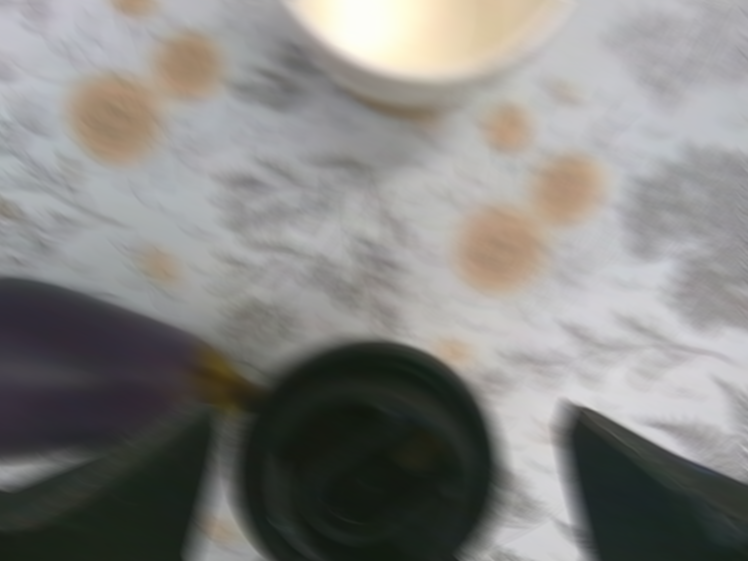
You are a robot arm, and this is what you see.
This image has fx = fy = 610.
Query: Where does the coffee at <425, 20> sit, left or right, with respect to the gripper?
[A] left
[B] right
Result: [B] right
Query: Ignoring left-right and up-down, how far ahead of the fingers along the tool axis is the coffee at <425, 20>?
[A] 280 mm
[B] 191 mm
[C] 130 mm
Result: [B] 191 mm
